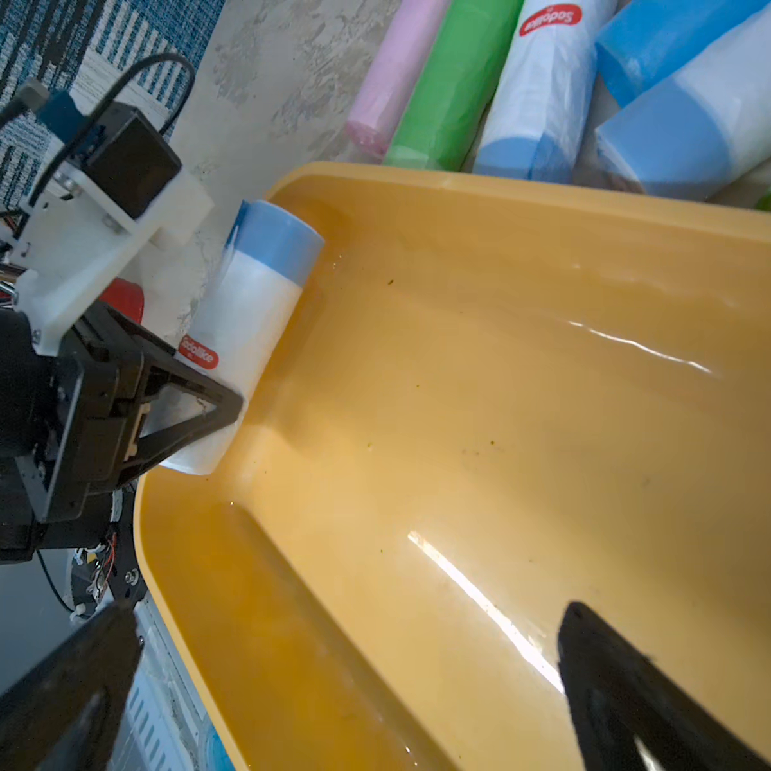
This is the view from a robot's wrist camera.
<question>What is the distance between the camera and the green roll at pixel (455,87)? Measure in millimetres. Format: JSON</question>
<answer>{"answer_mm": 246}</answer>
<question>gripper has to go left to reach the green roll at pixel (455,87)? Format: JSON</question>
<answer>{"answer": false}</answer>
